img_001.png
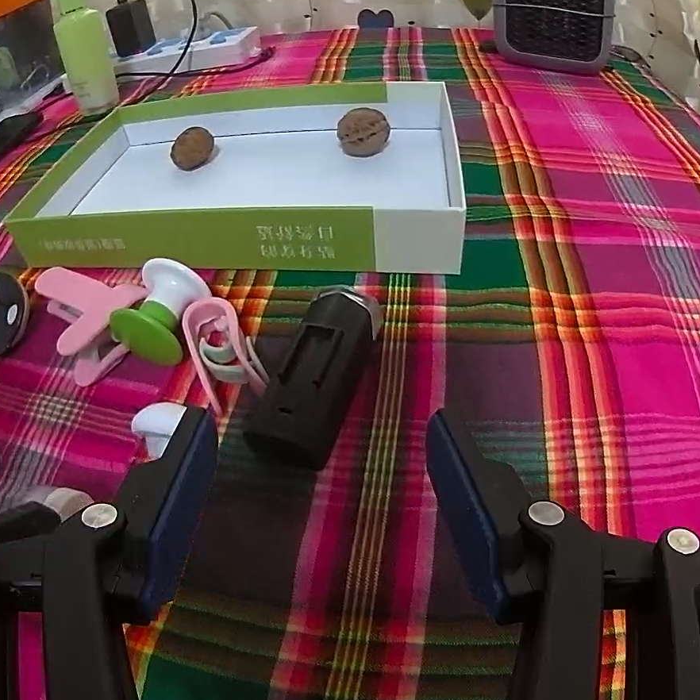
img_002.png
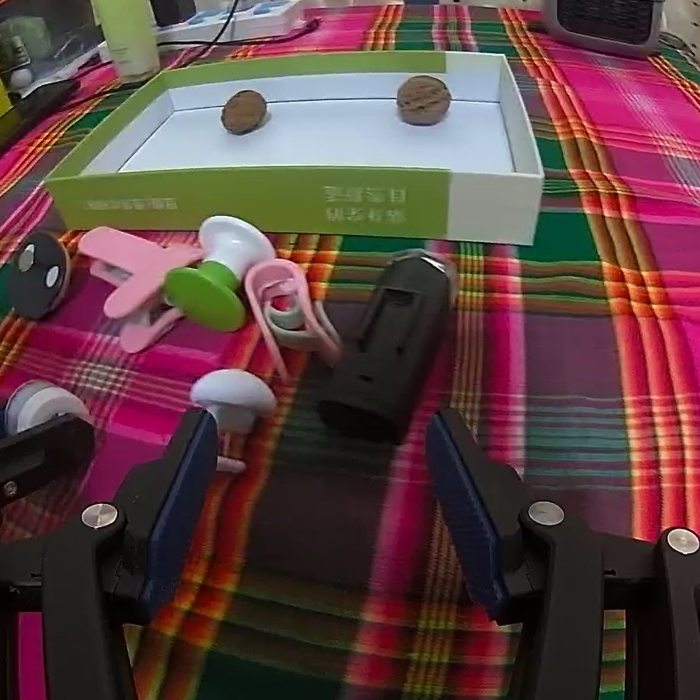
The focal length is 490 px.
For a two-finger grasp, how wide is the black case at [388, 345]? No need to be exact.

It's about 25 mm across.

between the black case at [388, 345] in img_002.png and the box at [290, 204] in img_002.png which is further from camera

Looks like the box.

